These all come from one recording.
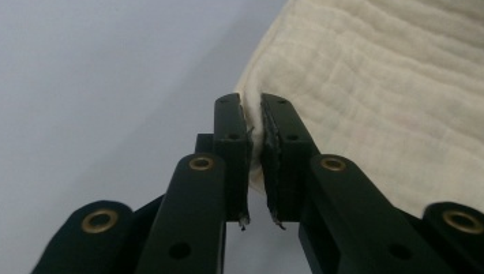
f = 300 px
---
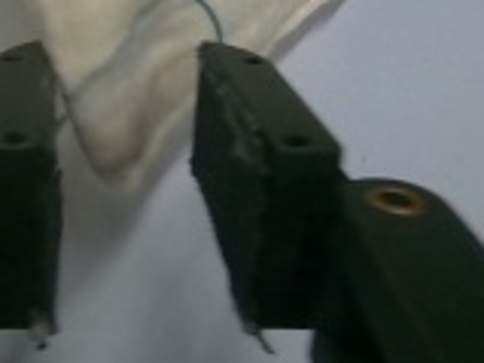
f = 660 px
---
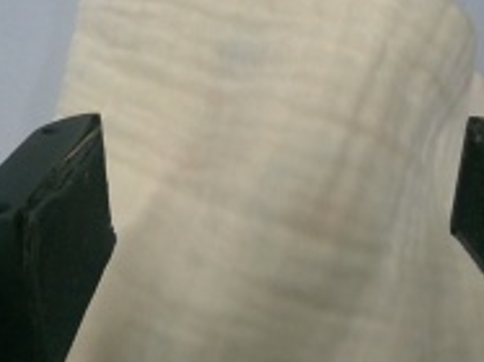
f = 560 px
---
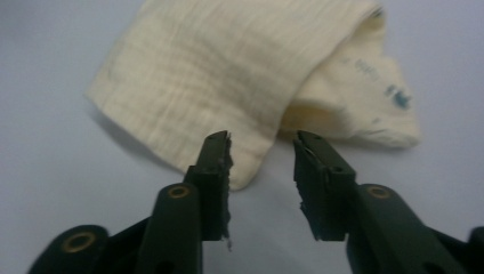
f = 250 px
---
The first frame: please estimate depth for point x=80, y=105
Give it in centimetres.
It's roughly 17.3 centimetres from the lens.
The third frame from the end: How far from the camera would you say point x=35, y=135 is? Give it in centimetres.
That's 7.6 centimetres.
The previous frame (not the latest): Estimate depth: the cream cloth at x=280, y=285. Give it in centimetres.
Close to 14.1 centimetres.
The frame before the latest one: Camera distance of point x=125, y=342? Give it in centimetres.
Somewhere near 15.1 centimetres.
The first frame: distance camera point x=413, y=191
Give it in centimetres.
Close to 16.6 centimetres.
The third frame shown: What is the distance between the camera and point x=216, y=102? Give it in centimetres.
I'd estimate 16.1 centimetres.
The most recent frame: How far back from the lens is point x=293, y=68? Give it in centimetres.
The camera is 13.0 centimetres from point x=293, y=68.
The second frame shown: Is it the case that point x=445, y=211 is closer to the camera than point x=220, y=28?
yes
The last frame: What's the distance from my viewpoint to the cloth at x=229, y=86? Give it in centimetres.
Around 14.5 centimetres.
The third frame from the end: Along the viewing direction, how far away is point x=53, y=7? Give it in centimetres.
I'd estimate 9.8 centimetres.
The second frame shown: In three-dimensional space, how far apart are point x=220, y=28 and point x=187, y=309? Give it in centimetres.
Roughly 5.3 centimetres in a straight line.
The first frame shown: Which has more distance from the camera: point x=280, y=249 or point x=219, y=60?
Farther: point x=219, y=60
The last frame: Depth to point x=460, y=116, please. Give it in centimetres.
15.2 centimetres, roughly.
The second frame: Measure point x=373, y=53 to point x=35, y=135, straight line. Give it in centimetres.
10.3 centimetres
